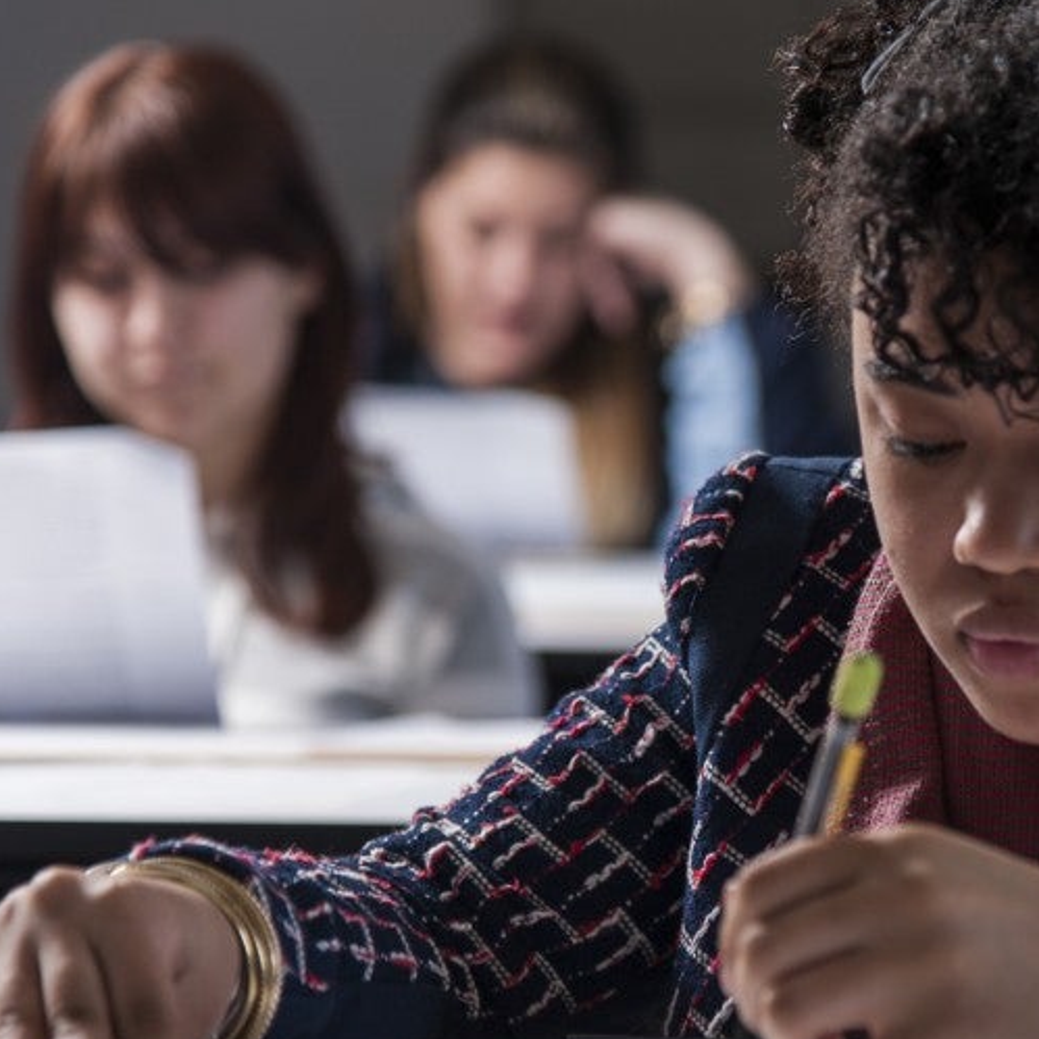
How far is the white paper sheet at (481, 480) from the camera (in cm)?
516.9
